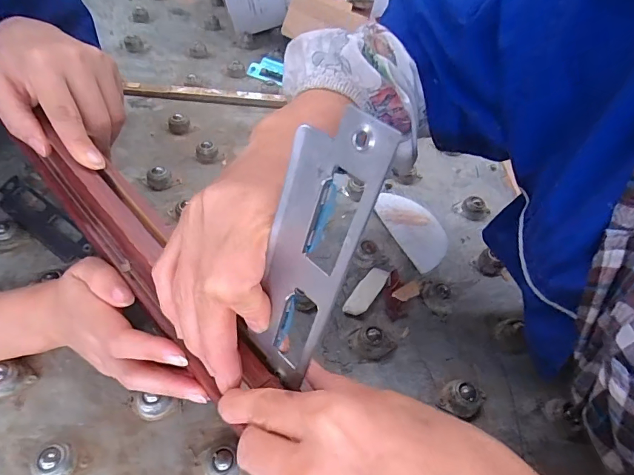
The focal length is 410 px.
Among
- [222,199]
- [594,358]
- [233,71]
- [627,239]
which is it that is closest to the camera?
[222,199]

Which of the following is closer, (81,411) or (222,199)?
(222,199)

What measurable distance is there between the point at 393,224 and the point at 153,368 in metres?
0.292

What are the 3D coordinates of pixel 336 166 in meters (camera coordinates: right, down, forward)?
(0.007, -0.025, 0.143)

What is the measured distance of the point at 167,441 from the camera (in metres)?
0.308

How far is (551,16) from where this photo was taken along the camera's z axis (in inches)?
9.64

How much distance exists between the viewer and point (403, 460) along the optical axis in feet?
0.451

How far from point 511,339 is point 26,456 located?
0.415 meters

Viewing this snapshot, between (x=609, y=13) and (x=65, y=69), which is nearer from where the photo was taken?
(x=609, y=13)

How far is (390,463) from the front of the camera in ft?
0.448

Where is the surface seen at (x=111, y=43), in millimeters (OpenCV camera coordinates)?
(-334, -316, 663)

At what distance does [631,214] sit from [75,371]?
400mm

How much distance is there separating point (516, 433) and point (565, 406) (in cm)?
4.8

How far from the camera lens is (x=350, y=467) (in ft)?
0.443

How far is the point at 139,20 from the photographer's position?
71.5 centimetres

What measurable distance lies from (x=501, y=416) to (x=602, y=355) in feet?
0.473

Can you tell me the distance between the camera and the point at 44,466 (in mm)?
279

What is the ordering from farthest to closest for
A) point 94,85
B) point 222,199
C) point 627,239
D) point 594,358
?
1. point 94,85
2. point 594,358
3. point 627,239
4. point 222,199

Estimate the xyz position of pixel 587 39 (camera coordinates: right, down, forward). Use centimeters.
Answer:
(15.6, -11.4, 23.5)

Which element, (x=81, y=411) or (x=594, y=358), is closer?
(x=594, y=358)

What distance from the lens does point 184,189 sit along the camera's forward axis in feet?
1.547

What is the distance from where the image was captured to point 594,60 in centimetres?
23.5

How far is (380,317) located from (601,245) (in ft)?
0.694
